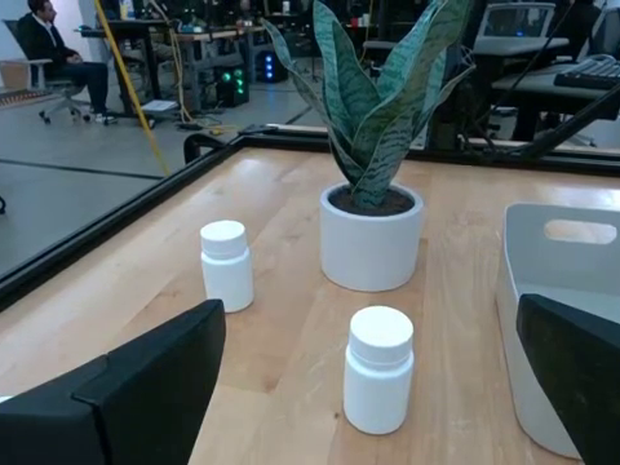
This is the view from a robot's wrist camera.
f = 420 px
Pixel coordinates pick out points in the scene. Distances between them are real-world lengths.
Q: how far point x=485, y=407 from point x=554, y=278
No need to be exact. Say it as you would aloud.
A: Seven inches
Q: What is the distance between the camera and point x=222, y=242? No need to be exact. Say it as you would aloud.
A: Thirteen inches
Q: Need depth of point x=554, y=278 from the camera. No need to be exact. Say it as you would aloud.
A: Fifteen inches
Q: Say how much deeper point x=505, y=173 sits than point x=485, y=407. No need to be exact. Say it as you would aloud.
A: Sixteen inches
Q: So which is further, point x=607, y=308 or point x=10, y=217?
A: Point x=10, y=217
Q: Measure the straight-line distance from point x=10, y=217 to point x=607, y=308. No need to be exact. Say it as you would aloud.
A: One hundred eleven inches
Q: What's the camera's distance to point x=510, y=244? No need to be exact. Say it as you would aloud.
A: Fifteen inches
